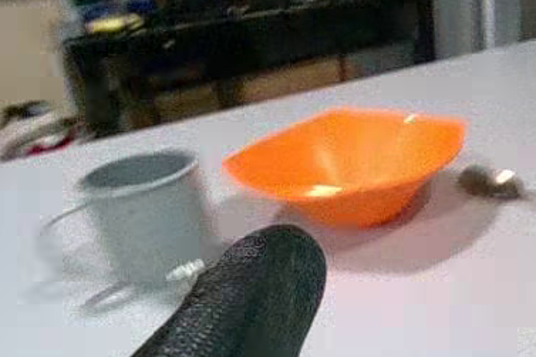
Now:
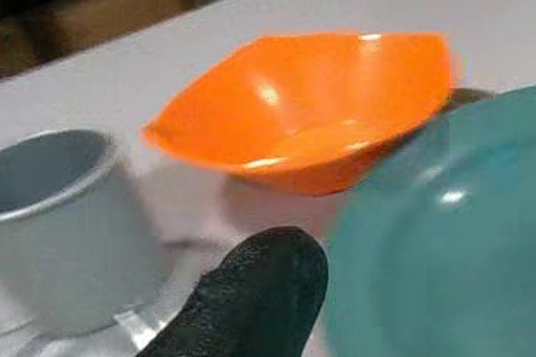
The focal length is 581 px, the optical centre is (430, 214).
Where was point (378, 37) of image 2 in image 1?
[415, 117]
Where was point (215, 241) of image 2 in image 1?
hidden
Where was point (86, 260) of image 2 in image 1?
[152, 233]
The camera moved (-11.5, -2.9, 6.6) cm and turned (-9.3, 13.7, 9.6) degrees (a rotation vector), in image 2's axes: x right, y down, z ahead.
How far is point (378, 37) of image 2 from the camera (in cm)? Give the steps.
Same point in image 1: (415, 117)
Lens distortion: small
Corrected for the turn = (415, 117) rotated by (9.3, -13.7, -9.6) degrees = (243, 27)
Shift in x = 243 - 378 = -135 px
Pixels from centre = 243 - 430 = -187 px
Depth = (focal length × move right - pixels from centre × move ahead) / shift = (581 × (-11.5) - (-187) × 6.6) / (-135) = (-6681.5 - (-1234.2)) / (-135) = -5447.3 / (-135) = 40.4 cm
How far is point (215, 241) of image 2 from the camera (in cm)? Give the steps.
Same point in image 1: hidden, so can't triangulate
Estimated depth ≈ 33.2 cm
